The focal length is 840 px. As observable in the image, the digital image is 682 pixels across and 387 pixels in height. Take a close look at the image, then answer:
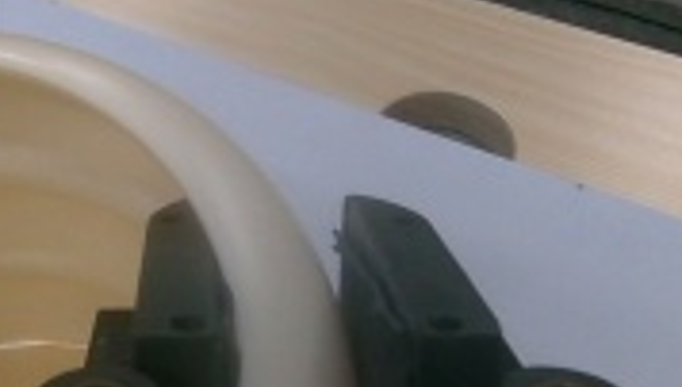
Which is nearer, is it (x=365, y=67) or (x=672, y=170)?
(x=672, y=170)

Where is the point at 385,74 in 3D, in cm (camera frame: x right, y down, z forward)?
(1.5, -4.6, 32.9)

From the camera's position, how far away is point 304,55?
33.4 centimetres

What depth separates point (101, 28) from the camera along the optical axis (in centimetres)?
30.2

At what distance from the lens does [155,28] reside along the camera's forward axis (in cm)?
33.9

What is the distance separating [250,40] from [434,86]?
0.075m

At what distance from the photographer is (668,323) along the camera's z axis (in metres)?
0.240

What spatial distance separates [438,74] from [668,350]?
139mm

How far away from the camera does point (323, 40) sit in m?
0.340

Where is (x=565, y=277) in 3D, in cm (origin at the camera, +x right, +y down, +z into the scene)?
(6.1, 2.4, 24.7)

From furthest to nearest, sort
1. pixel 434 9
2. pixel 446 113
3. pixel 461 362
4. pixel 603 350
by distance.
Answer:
1. pixel 434 9
2. pixel 446 113
3. pixel 603 350
4. pixel 461 362

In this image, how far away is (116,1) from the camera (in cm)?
34.8

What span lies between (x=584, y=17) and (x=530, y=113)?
3.933 feet

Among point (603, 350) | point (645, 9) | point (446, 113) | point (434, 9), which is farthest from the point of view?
point (645, 9)

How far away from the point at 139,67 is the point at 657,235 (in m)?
0.175

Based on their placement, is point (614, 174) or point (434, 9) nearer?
point (614, 174)

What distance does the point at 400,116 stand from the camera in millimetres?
314

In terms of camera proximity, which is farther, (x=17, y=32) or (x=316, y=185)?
(x=17, y=32)

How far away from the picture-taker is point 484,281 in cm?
24.3

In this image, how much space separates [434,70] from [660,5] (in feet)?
4.166

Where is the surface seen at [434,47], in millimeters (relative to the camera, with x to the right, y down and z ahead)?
(35, -57, 341)

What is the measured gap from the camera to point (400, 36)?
34.4 cm

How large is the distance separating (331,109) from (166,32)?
3.71 inches
